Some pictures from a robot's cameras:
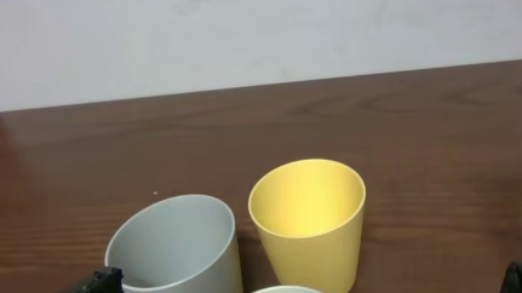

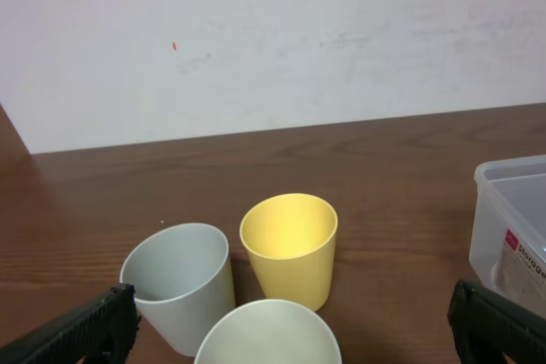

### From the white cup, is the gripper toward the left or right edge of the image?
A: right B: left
A

